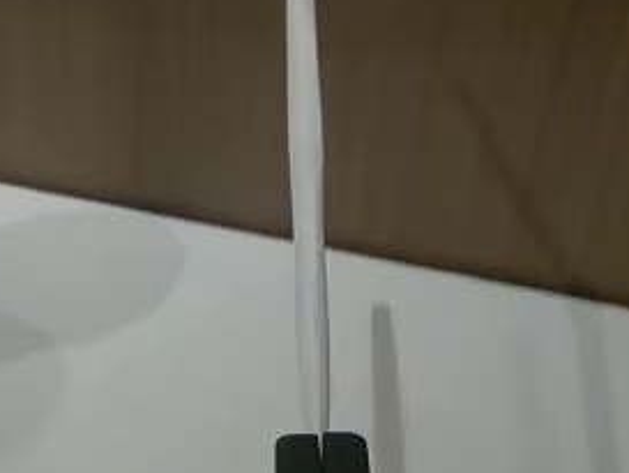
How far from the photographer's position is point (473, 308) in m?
0.42

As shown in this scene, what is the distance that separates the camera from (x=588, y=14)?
36.6cm

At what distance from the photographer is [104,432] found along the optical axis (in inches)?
12.69

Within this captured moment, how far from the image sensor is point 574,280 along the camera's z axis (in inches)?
17.01

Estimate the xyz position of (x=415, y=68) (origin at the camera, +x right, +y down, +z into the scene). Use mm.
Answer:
(43, -72, 389)

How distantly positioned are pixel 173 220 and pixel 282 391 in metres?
0.13

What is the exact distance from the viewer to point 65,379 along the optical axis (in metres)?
0.34

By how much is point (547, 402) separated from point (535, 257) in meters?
0.08

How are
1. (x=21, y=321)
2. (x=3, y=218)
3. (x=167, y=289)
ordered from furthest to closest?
(x=3, y=218) → (x=167, y=289) → (x=21, y=321)

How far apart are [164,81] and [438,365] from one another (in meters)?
0.18

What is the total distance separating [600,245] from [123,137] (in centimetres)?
22.8

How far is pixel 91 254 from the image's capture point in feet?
1.35

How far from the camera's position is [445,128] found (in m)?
0.40

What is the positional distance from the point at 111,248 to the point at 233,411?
0.12 m

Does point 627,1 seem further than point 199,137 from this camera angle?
No

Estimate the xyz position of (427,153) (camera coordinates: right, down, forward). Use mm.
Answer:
(50, -37, 410)

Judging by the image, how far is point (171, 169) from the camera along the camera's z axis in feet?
1.43

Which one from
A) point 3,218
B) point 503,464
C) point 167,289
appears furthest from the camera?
point 3,218

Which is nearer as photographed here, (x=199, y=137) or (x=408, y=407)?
(x=408, y=407)

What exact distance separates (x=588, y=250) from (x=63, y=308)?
23.7 centimetres

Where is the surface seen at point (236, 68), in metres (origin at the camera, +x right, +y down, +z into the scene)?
(-0.035, -0.075, 0.404)

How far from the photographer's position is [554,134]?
39.5 centimetres

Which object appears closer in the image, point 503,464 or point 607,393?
point 503,464
